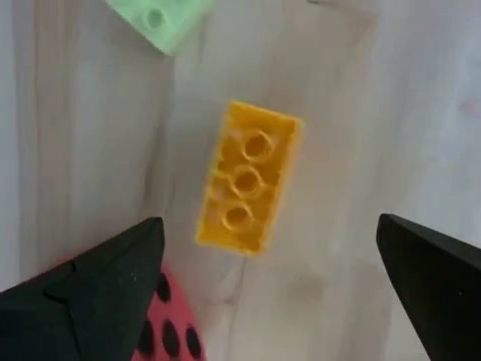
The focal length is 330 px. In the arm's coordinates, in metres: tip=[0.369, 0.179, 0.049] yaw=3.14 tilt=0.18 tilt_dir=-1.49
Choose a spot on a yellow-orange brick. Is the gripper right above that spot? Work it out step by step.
Yellow-orange brick: at (248, 178)
Spot straight below the gripper: (273, 207)
Error right in the image ~ -0.011 m
Error up in the image ~ 0.013 m
Image right, in the arm's axes = (cos(yaw), sin(yaw)) = (cos(3.14), sin(3.14)) = (-1.000, 0.002)
Image up, in the arm's axes = (-sin(yaw), cos(yaw)) = (-0.002, -1.000)
Move = error right * image right + error up * image up = -0.011 * (-1.000, 0.002) + 0.013 * (-0.002, -1.000) = (0.011, -0.013) m
New position = tip + move = (0.369, 0.179) + (0.011, -0.013) = (0.380, 0.166) m
Distance to move = sqrt(0.011**2 + (-0.013)**2) = 0.017 m
Lined up (within 0.02 m)? 0.017 < 0.02, so yes
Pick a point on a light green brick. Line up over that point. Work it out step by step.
Light green brick: at (160, 19)
Spot straight below the gripper: (273, 207)
Error right in the image ~ -0.045 m
Error up in the image ~ 0.077 m
Image right, in the arm's axes = (cos(yaw), sin(yaw)) = (cos(3.14), sin(3.14)) = (-1.000, 0.002)
Image up, in the arm's axes = (-sin(yaw), cos(yaw)) = (-0.002, -1.000)
Move = error right * image right + error up * image up = -0.045 * (-1.000, 0.002) + 0.077 * (-0.002, -1.000) = (0.045, -0.077) m
New position = tip + move = (0.369, 0.179) + (0.045, -0.077) = (0.414, 0.102) m
Distance to move = sqrt(0.045**2 + (-0.077)**2) = 0.089 m
Lined up already (within 0.02 m)? 0.089 >= 0.02, so no
